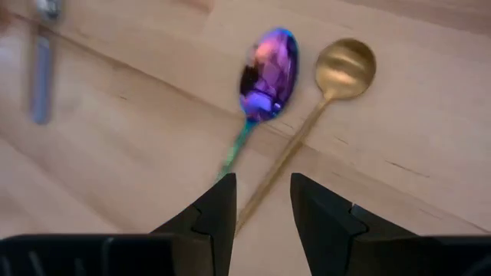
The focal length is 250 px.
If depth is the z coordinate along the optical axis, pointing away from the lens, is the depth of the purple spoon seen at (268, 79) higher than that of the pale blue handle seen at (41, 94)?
no
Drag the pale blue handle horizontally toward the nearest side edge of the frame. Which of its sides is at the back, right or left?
right
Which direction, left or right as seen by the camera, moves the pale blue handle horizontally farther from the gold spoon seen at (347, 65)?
left
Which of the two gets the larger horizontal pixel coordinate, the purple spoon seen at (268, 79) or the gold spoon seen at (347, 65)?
the gold spoon
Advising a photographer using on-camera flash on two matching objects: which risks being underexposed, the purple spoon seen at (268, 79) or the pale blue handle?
the pale blue handle
